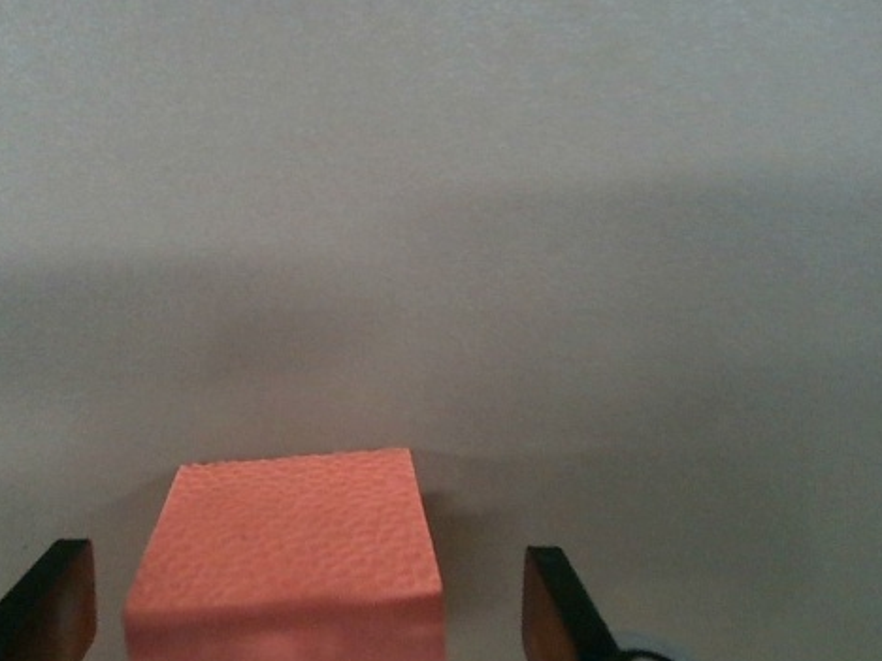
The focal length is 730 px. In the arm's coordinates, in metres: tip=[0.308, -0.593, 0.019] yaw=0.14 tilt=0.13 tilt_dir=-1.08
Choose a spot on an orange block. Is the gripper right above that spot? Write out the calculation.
Orange block: pixel (285, 599)
Where the gripper would land: (310, 581)
Offset right in the picture ≈ -0.004 m
Offset up in the picture ≈ 0.018 m, after correcting for the viewing angle (in raw pixels, the point is below the landing spot)
Picture right, in the arm's axes = (cos(yaw), sin(yaw)) = (cos(0.14), sin(0.14)) = (0.990, 0.140)
Picture up, in the arm's axes = (-sin(yaw), cos(yaw)) = (-0.140, 0.990)
Move = offset right × picture right + offset up × picture up = -0.004 × (0.990, 0.140) + 0.018 × (-0.140, 0.990) = (-0.006, 0.017) m
Goal = tip + move = (0.308, -0.593) + (-0.006, 0.017) = (0.302, -0.576) m
Length of the move = √((-0.006)² + 0.017²) = 0.018 m
Lined up (within 0.02 m)? 0.018 < 0.02, so yes
